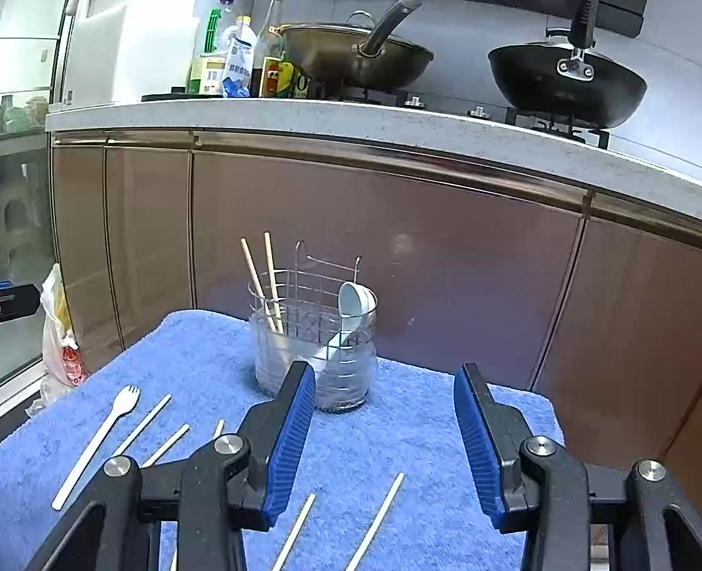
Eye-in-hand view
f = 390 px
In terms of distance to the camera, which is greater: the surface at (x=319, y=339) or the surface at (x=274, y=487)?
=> surface at (x=319, y=339)
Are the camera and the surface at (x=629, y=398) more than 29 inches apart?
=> no
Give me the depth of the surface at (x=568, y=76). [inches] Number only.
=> 18.4
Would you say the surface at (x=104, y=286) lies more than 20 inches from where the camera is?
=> yes
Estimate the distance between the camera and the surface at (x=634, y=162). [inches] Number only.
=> 13.2
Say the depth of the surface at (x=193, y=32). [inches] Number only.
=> 26.9
